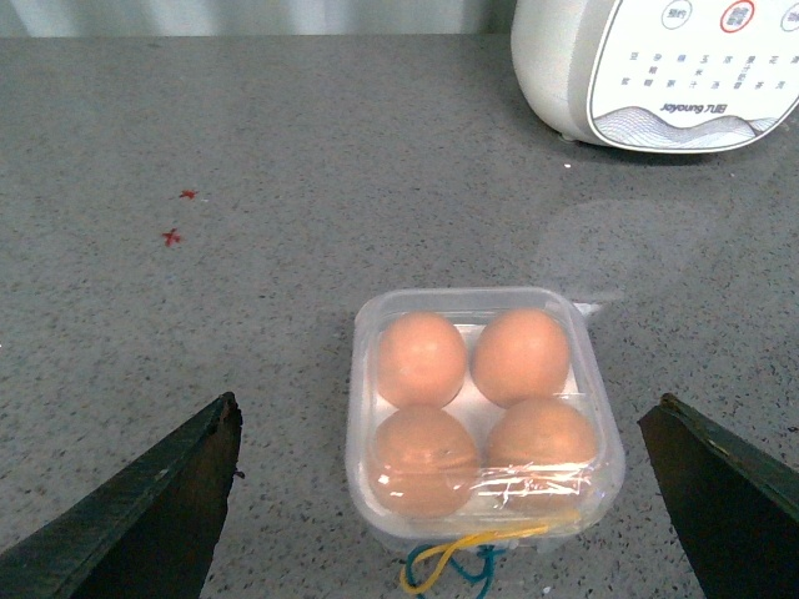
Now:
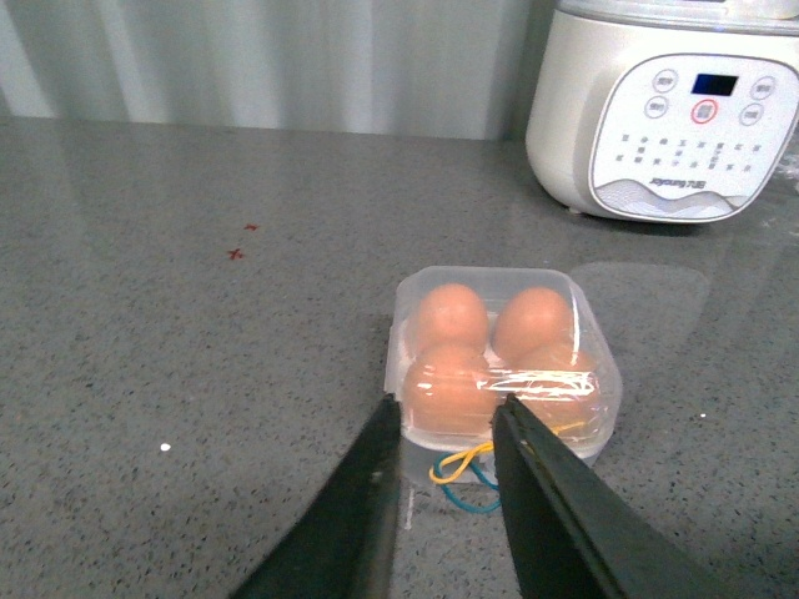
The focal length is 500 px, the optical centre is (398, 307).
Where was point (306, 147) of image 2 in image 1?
[249, 63]
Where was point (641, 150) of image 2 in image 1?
[652, 70]
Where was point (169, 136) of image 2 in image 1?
[81, 57]
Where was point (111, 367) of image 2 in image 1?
[35, 419]
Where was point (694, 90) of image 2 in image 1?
out of view
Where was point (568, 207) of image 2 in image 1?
[561, 133]
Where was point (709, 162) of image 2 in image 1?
[735, 81]
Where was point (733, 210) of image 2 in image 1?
[756, 135]
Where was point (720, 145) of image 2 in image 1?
[752, 58]
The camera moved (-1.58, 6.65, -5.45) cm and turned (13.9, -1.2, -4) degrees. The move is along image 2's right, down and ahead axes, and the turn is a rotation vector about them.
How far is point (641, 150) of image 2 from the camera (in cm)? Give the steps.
Match in image 1: (652, 70)
Lens distortion: small
Corrected for the turn = (652, 70) rotated by (-13.9, 1.2, 4) degrees = (657, 221)
Parallax in y = 221 - 150 = 71 px
Pixels from centre = 221 - 307 = -86 px
Depth = (focal length * move down - pixels from centre * move ahead) / parallax = (500 * 6.65 - (-86) * (-5.45)) / 71 = (3325 - 468.7) / 71 = 2856.3 / 71 = 40.2 cm
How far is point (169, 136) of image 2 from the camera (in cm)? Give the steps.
Match in image 1: (81, 57)
Lens distortion: small
Corrected for the turn = (81, 57) rotated by (-13.9, 1.2, 4) degrees = (135, 178)
Parallax in y = 178 - 136 = 42 px
Pixels from centre = 178 - 307 = -129 px
Depth = (focal length * move down - pixels from centre * move ahead) / parallax = (500 * 6.65 - (-129) * (-5.45)) / 42 = (3325 - 703.05) / 42 = 2621.95 / 42 = 62.4 cm
